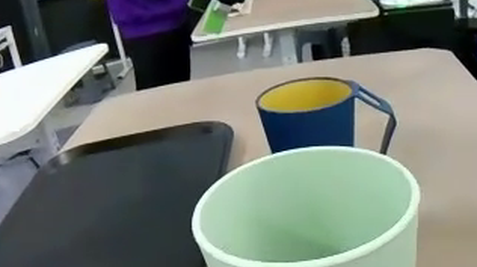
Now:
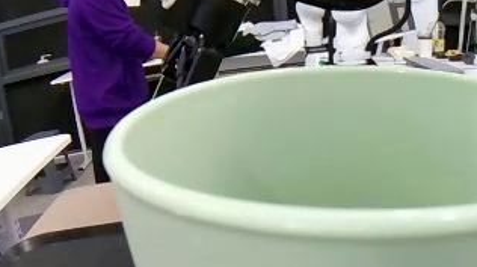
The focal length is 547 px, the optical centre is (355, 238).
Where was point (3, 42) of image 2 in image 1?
out of view
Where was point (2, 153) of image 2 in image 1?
[36, 69]
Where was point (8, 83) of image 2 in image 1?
out of view
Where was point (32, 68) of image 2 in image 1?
out of view
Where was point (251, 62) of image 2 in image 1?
out of view
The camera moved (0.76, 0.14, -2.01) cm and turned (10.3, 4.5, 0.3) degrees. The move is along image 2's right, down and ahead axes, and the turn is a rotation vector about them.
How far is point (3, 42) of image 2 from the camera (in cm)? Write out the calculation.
Same point in image 1: out of view, so can't triangulate
Depth ≈ 389.5 cm
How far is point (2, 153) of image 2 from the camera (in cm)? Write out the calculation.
Same point in image 1: (36, 69)
Lens distortion: too large to triangulate
Depth ≈ 124.0 cm
